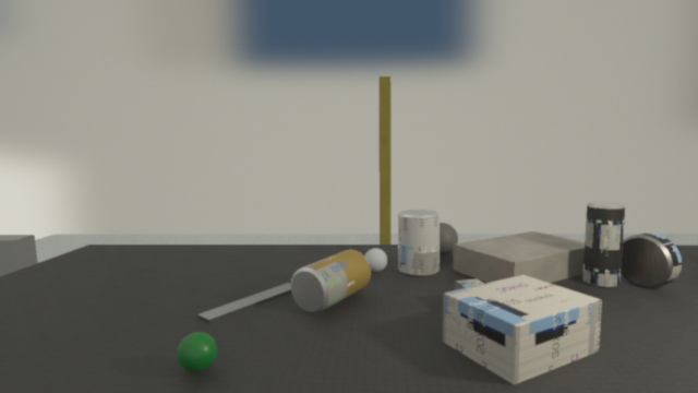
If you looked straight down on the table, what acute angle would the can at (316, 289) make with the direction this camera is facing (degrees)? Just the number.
33
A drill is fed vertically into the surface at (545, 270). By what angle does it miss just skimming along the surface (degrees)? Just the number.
0
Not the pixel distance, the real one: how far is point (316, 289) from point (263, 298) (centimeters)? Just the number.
10.8
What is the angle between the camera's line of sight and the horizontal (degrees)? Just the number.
7
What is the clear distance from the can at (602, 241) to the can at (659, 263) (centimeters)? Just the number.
0.8
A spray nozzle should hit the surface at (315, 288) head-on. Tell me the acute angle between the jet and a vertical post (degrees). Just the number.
90
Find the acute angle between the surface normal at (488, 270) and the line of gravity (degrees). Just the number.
90
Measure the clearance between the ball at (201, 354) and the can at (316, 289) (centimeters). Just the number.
15.7
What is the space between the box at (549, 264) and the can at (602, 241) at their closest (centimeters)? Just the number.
1.8
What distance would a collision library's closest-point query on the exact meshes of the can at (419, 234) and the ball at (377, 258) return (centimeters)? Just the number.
2.0
